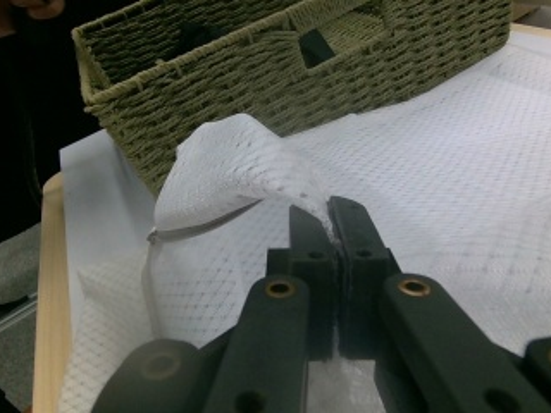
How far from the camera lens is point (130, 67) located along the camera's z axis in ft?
1.52

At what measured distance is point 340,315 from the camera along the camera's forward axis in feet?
0.27

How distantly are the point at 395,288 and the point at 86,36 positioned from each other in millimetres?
477

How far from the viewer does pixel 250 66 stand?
10.65 inches

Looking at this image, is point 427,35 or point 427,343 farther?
point 427,35

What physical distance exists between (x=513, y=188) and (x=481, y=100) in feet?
0.37

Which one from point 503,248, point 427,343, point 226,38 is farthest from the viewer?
point 226,38

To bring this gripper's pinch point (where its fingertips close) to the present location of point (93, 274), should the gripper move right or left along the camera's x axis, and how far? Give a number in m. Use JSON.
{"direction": "left", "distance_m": 0.158}

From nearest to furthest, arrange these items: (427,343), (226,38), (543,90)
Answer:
(427,343)
(226,38)
(543,90)

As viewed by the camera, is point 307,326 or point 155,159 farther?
point 155,159

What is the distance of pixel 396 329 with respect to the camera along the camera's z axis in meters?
0.06

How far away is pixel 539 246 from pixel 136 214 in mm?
309

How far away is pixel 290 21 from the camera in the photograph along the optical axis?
266 mm

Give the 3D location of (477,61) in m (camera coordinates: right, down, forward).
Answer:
(0.199, -0.143, 0.358)

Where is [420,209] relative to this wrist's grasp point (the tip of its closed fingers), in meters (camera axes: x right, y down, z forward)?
(0.086, -0.005, 0.140)

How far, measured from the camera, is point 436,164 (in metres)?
0.28

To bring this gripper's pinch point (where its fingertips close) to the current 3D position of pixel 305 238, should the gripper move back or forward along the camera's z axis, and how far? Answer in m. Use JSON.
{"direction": "back", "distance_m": 0.022}

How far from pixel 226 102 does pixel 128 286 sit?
155 millimetres

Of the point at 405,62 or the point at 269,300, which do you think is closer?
the point at 269,300

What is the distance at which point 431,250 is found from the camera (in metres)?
0.23

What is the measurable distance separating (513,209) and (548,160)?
2.08 inches

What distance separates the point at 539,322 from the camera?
178mm

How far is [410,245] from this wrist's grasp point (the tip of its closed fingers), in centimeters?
14.0

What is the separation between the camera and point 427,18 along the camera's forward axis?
311 mm

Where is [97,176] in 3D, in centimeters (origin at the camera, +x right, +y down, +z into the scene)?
(-19.5, -3.3, 41.5)

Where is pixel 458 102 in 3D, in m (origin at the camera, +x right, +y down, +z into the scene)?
(0.163, -0.092, 0.324)

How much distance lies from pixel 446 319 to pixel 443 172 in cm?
23.5
